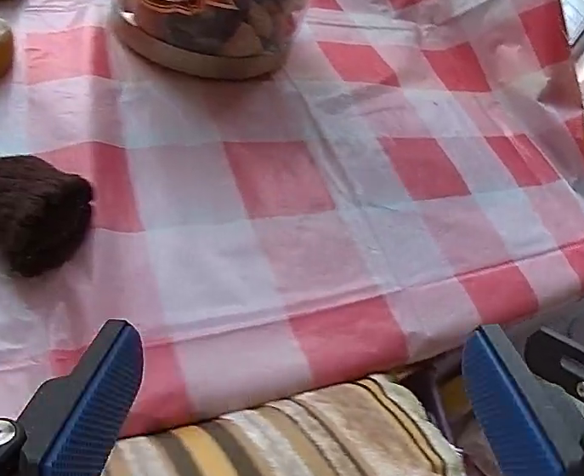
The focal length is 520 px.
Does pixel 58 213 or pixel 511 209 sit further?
pixel 511 209

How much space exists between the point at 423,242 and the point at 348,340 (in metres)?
0.090

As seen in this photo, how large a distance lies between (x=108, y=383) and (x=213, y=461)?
88 millimetres

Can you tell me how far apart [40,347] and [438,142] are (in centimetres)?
30.0

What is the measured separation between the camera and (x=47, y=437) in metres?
0.074

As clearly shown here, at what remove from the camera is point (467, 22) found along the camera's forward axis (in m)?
0.449

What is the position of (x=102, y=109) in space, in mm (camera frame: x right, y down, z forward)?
(-109, -72, 281)

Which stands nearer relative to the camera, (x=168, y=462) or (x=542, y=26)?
(x=168, y=462)

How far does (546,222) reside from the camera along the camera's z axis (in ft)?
1.196

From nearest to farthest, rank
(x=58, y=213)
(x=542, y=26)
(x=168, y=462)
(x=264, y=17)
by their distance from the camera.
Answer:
(x=168, y=462) < (x=58, y=213) < (x=264, y=17) < (x=542, y=26)

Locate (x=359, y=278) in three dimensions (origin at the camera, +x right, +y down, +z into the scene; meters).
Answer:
(0.035, 0.021, 0.275)

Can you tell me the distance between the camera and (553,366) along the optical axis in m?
0.175

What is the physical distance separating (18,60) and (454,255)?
0.969ft

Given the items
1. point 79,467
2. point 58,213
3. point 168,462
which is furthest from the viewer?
point 58,213

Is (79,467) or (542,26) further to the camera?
(542,26)

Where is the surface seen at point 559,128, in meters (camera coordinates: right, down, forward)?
(0.238, -0.093, 0.415)

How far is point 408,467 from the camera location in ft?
0.586

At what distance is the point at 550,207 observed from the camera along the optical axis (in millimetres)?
377

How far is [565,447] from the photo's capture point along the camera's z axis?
0.233 feet

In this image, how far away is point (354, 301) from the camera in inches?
10.47

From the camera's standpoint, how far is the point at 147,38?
11.98 inches

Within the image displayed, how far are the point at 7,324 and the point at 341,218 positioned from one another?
185 mm
